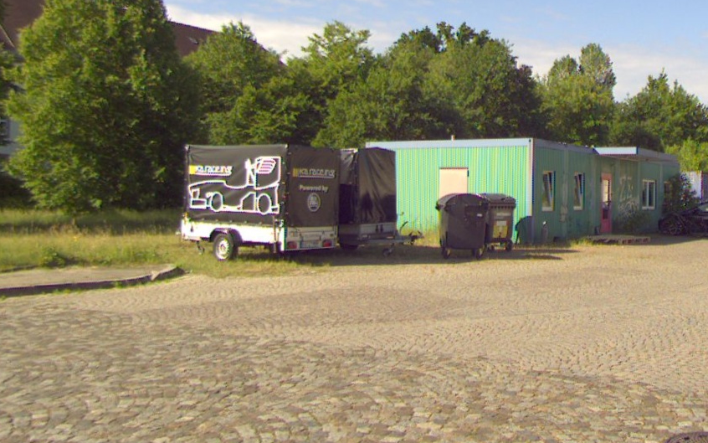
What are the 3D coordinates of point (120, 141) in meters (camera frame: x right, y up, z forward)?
(-11.63, 3.92, 43.79)

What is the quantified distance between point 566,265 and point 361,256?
4387 millimetres

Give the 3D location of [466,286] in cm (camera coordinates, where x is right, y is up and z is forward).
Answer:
(177, -98, 1277)

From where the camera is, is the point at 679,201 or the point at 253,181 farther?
the point at 679,201

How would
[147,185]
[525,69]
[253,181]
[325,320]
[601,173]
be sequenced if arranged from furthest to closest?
[525,69] → [147,185] → [601,173] → [253,181] → [325,320]

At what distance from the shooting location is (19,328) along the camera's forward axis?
31.4ft

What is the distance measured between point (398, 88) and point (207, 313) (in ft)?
140

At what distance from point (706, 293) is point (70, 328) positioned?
29.2ft

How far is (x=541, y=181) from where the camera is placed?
25.1m

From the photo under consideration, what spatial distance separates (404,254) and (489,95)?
151 ft

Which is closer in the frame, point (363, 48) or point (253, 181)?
point (253, 181)

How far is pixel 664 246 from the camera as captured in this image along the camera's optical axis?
21679mm

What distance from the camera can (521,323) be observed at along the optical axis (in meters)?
9.38

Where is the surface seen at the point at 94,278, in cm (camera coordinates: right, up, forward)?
(-403, -85, 1389)

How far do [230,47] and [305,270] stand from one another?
5618 cm

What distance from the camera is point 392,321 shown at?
962 centimetres

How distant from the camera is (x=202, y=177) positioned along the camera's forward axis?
18336 millimetres

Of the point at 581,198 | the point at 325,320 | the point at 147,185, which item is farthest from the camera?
the point at 147,185

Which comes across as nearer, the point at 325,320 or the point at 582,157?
the point at 325,320

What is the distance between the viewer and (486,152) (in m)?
24.4

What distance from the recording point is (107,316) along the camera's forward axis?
10.4 metres

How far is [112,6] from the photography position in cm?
4352

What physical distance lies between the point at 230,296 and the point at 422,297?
2.66 metres
